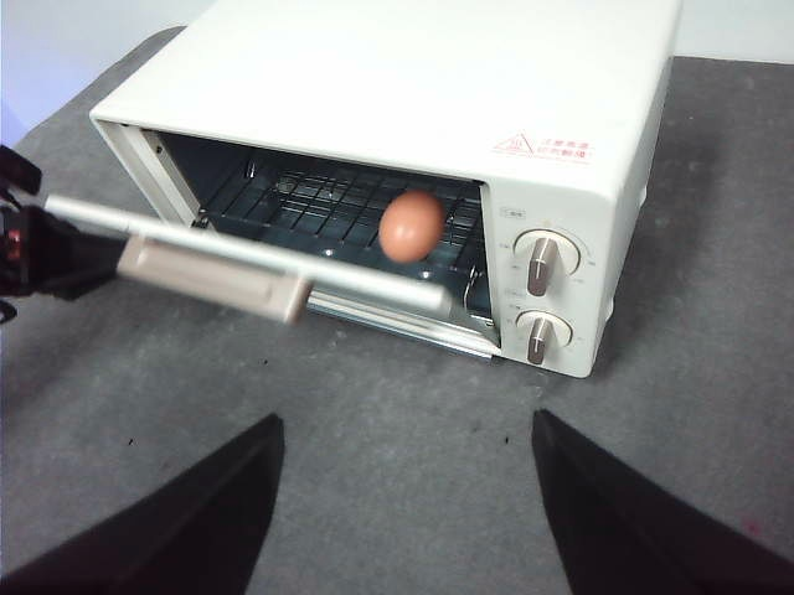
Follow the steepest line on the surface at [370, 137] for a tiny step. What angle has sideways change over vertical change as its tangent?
89 degrees

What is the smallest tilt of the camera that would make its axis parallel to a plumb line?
39 degrees

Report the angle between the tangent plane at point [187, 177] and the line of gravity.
6 degrees

